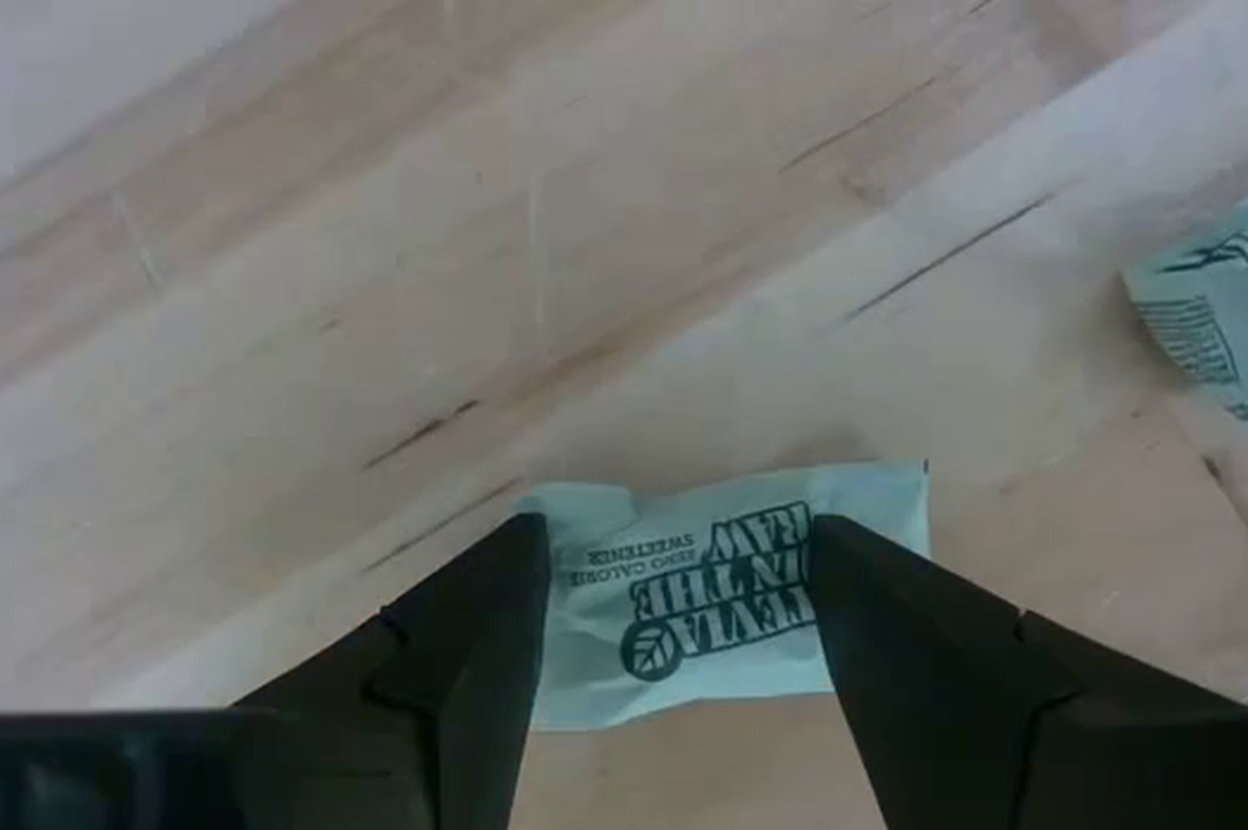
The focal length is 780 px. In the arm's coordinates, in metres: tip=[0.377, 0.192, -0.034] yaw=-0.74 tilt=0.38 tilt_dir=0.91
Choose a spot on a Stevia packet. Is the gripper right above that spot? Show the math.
Stevia packet: pixel (721, 587)
Where the gripper would land: (696, 559)
Gap right in the picture ≈ 0.003 m
Gap up in the picture ≈ -0.003 m
Picture right, in the arm's axes = (cos(yaw), sin(yaw)) = (cos(-0.74), sin(-0.74)) = (0.738, -0.674)
Picture up, in the arm's axes = (-sin(yaw), cos(yaw)) = (0.674, 0.738)
Move = gap right · picture right + gap up · picture up = 0.003 · (0.738, -0.674) + (-0.003) · (0.674, 0.738) = (0.000, -0.004) m
New position = tip + move = (0.377, 0.192) + (0.000, -0.004) = (0.377, 0.188) m
Distance to move = √(0.000² + (-0.004)²) = 0.004 m
Lined up (within 0.02 m)? 0.004 < 0.02, so yes
